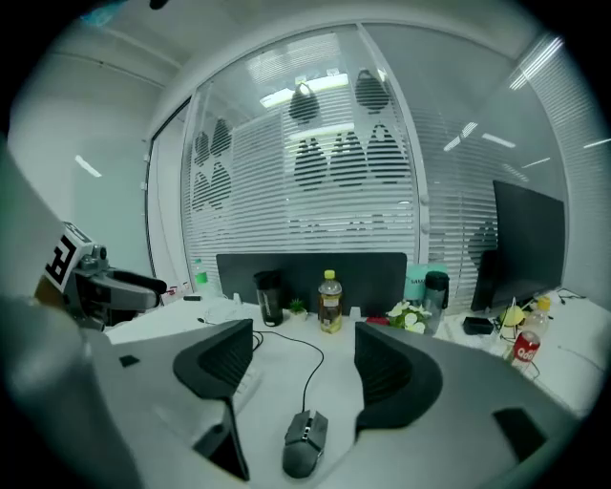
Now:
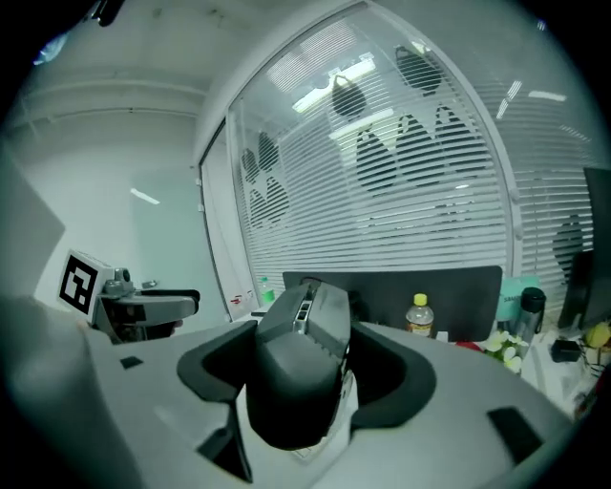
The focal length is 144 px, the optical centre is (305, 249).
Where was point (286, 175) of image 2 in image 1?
[234, 162]
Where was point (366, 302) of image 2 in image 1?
[289, 280]
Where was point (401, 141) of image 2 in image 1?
[337, 148]
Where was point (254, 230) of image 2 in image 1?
[194, 213]
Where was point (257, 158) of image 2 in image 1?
[210, 141]
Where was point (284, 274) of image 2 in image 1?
[218, 256]
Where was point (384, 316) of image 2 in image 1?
[306, 292]
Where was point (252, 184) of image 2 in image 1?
[199, 167]
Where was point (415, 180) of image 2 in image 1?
[341, 180]
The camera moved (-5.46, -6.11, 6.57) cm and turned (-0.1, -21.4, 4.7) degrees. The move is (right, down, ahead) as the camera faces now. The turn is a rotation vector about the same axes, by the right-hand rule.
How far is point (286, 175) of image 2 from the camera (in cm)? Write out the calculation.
In image 1: (234, 162)
Lens distortion: too large to triangulate
Depth ≈ 66.6 cm
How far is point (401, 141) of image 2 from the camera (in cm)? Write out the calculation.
In image 1: (337, 148)
Lens distortion: too large to triangulate
Depth ≈ 34.8 cm
